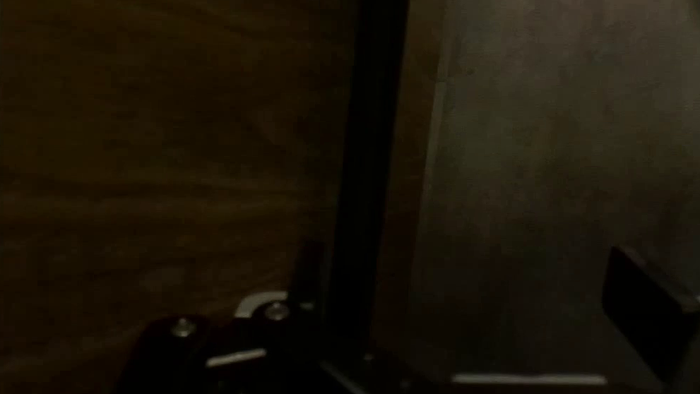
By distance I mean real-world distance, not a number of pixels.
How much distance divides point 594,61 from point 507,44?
0.440ft

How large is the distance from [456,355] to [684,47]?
595mm

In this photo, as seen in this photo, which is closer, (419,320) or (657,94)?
(657,94)

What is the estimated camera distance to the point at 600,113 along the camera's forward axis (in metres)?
0.779

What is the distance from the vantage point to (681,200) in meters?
0.740

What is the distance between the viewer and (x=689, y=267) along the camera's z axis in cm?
73.8

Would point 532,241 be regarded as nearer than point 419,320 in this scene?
Yes

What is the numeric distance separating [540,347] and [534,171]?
0.944 ft

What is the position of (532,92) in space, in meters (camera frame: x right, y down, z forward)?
(0.290, -0.166, 0.817)

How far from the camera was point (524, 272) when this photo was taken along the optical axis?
0.835 meters

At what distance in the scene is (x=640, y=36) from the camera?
75.4 centimetres

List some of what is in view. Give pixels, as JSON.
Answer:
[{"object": "dark strip", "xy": [372, 115]}]

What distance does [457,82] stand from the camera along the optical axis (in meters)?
0.862

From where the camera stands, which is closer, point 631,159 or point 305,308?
point 305,308

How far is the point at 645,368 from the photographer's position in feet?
2.521

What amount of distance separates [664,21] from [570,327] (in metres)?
0.479

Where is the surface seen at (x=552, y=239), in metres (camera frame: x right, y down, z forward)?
(0.323, 0.068, 0.815)

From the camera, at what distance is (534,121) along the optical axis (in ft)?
2.682
